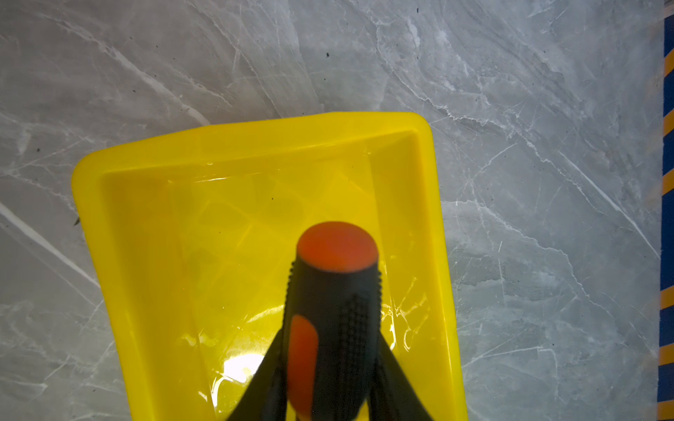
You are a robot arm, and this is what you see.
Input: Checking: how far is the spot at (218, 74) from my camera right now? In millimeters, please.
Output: 181 mm.
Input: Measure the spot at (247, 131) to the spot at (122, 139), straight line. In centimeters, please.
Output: 11.8 cm.
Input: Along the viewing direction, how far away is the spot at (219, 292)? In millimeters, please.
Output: 181 mm.
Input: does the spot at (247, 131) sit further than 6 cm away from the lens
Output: Yes.
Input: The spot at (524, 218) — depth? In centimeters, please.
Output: 26.1 cm.
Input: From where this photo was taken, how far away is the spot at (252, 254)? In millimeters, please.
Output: 186 mm.
